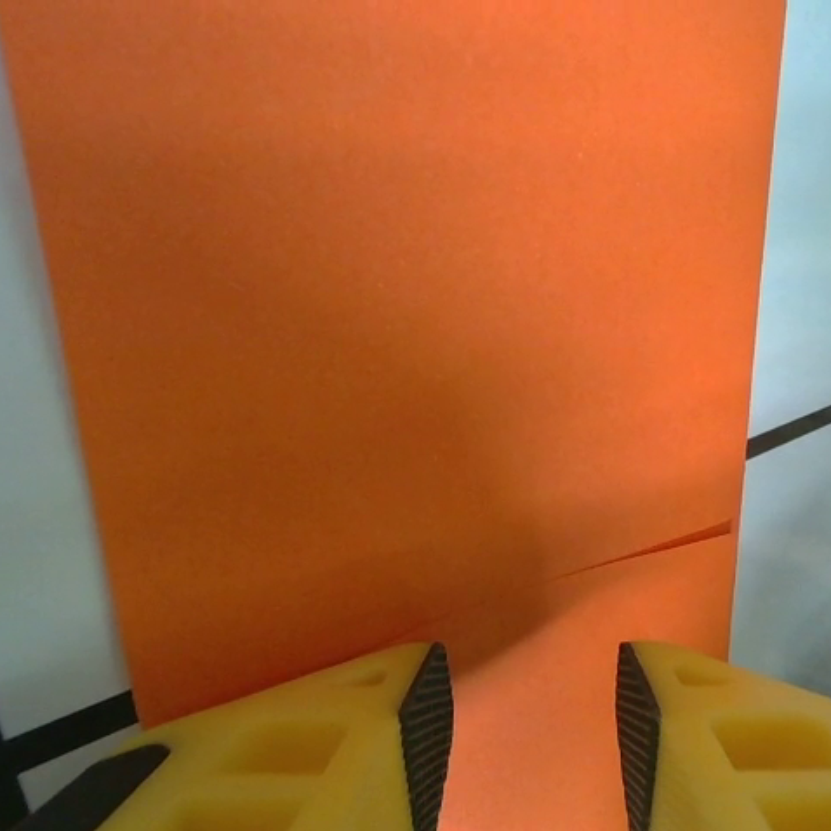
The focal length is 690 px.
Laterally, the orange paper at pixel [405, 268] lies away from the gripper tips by 0.015 meters to the left.
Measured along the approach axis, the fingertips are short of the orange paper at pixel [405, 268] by 0.013 meters.
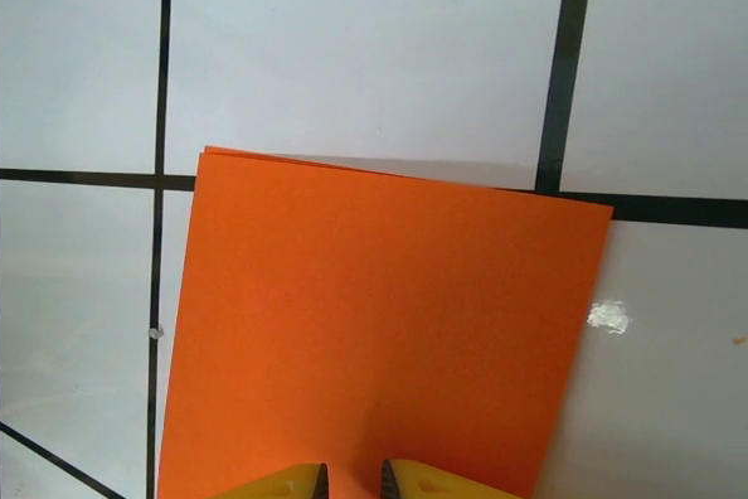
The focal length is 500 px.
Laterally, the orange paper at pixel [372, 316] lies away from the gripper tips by 0.003 meters to the right.
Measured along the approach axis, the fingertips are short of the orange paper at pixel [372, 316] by 0.020 meters.
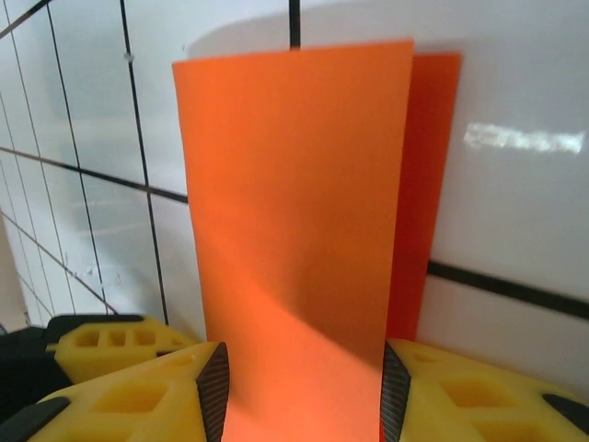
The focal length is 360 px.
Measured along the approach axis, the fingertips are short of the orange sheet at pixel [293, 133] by 0.025 meters.
